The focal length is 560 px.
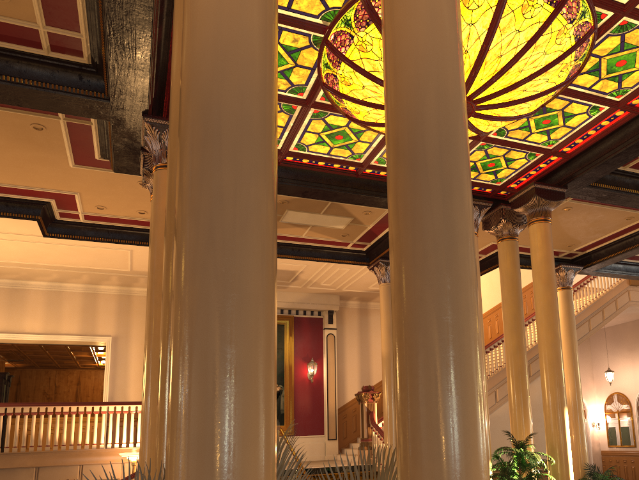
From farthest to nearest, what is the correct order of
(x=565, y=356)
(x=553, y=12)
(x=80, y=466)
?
(x=565, y=356) > (x=80, y=466) > (x=553, y=12)

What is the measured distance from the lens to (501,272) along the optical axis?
30.5 ft

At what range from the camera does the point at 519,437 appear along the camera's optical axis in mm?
8260

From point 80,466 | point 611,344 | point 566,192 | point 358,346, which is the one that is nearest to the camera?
point 566,192

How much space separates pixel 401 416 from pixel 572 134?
7.07 metres

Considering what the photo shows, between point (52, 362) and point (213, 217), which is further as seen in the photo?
point (52, 362)

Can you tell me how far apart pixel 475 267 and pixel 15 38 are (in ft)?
19.4

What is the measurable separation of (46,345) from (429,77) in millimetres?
14901

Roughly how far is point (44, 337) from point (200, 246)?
14231mm

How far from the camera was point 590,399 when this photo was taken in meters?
18.9

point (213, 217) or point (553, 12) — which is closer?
point (213, 217)

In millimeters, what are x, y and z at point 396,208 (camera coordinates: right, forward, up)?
(307, 2257, 121)

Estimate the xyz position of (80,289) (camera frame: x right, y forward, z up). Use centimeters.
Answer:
(-618, 1499, -133)

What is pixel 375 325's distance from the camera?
56.5 feet

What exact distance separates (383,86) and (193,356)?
493cm

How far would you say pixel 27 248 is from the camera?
12414 mm

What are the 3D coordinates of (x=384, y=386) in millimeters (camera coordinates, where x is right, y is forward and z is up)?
(1391, 11293, -3053)

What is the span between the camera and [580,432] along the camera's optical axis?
37.3 feet

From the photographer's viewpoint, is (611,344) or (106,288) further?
(611,344)

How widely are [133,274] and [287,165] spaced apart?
7243mm

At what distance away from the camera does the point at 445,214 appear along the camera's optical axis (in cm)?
215

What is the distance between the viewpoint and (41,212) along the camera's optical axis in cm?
1005

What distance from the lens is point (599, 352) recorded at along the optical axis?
62.9 feet
